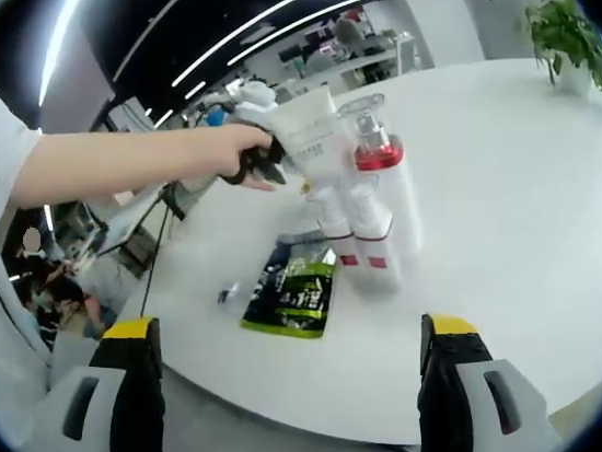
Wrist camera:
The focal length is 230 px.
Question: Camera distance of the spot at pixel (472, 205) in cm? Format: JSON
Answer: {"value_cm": 22.7}

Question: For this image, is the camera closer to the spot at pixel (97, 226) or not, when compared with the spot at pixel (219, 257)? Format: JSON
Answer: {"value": false}

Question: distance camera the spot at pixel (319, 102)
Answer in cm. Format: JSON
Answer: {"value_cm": 16.2}

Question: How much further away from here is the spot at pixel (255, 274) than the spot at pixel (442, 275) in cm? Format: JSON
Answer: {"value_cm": 13.8}

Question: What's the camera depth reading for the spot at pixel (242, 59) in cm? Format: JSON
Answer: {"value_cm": 373.8}

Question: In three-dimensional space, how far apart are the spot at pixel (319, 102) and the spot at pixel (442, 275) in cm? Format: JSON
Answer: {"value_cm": 19.4}

